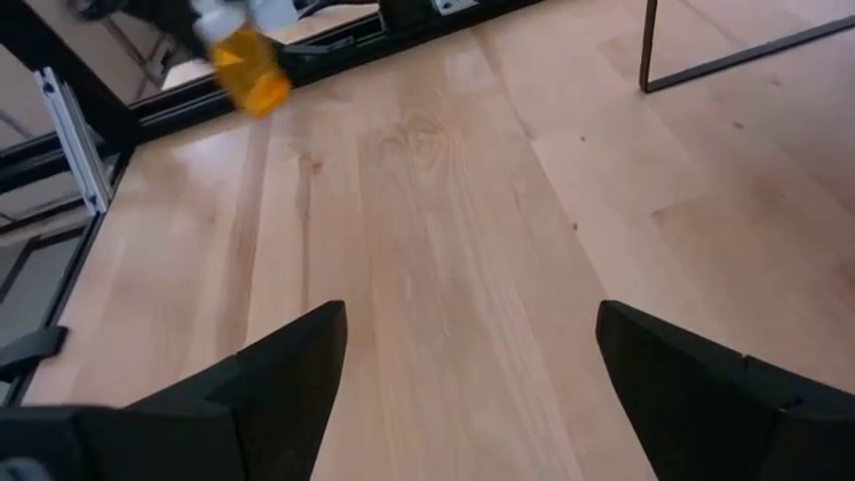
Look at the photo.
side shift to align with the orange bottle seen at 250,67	Left by 14.0 centimeters
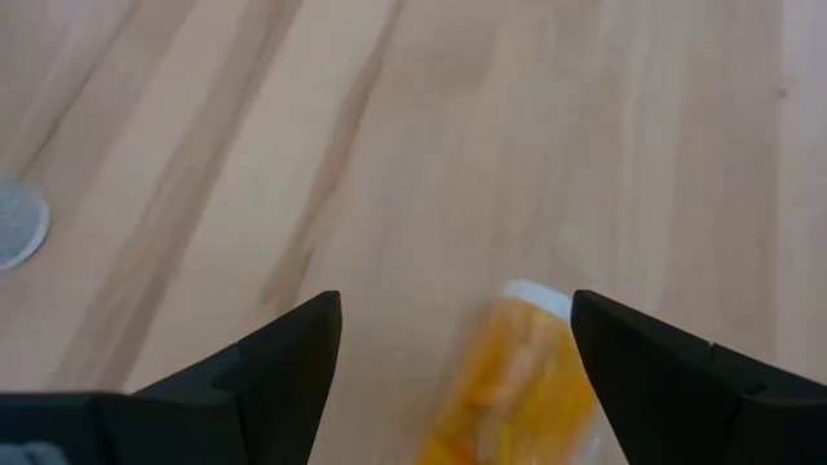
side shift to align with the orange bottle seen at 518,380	Right by 2.8 centimeters
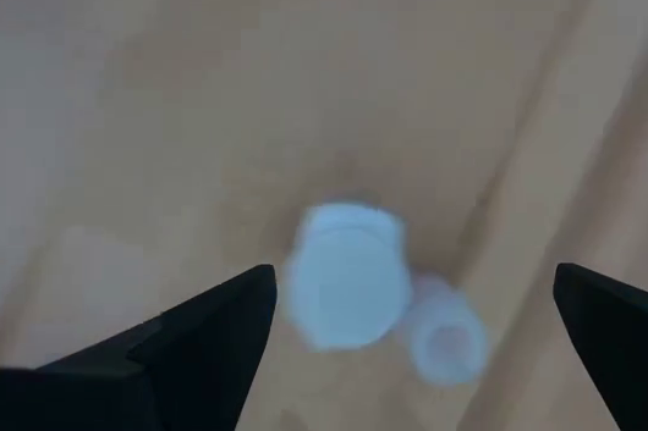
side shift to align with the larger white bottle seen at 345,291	Left by 2.1 centimeters
